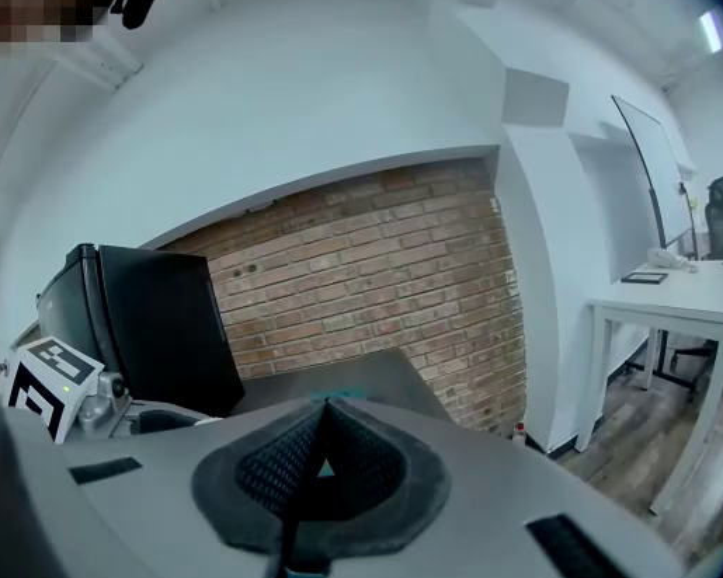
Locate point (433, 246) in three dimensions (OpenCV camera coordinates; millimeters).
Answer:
(279, -165, 810)

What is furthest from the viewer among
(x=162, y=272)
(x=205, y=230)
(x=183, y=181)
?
(x=205, y=230)

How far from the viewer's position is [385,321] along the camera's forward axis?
807 mm

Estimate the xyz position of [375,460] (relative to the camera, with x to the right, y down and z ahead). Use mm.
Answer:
(7, 60, 63)

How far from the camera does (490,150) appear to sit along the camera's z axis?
71.9 centimetres

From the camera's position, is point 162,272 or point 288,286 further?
point 288,286

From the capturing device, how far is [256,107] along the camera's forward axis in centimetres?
61.2

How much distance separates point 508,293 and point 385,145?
2.510 feet

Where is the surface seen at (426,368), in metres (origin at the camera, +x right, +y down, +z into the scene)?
(0.266, 0.318, 0.824)

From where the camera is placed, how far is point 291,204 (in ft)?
2.530

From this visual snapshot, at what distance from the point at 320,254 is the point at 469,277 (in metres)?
0.595

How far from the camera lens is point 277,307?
780mm

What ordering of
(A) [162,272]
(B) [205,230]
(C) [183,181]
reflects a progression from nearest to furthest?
(A) [162,272], (C) [183,181], (B) [205,230]

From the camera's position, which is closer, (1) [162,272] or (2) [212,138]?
(1) [162,272]

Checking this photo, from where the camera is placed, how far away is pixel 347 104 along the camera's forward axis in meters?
0.640

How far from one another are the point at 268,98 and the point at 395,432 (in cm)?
103.3

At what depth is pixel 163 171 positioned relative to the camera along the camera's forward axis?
0.591 m

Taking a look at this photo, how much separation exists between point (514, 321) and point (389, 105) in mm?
1002

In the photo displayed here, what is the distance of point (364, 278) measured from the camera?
0.797 meters

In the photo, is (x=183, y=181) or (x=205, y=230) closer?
(x=183, y=181)

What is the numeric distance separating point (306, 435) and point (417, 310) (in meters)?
0.775

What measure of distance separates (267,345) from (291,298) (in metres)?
0.223

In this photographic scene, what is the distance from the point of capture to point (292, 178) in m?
0.637
